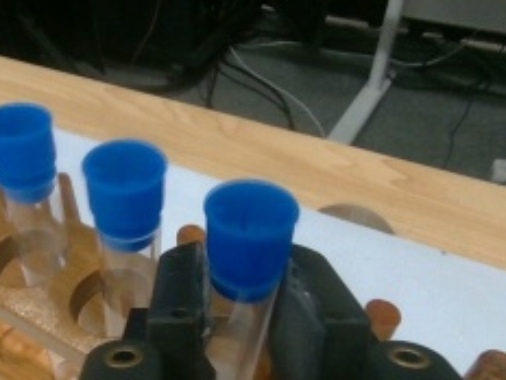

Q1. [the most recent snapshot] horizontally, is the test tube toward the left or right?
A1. left

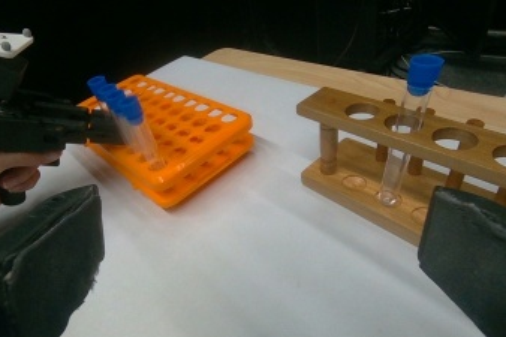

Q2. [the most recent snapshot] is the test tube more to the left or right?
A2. left

